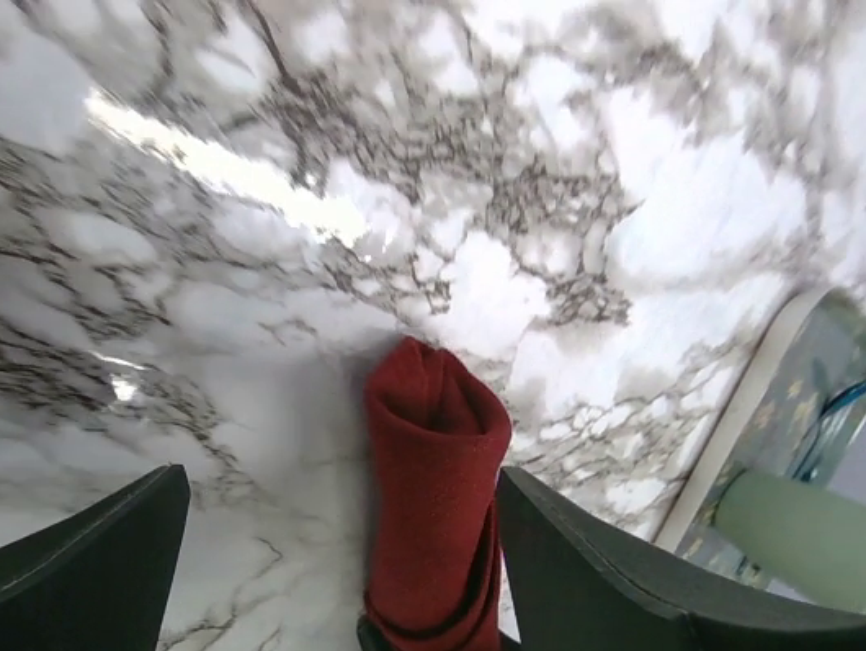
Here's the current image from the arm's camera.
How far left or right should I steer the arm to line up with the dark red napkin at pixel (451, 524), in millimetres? right 32
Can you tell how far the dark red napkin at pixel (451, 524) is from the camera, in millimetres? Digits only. 194
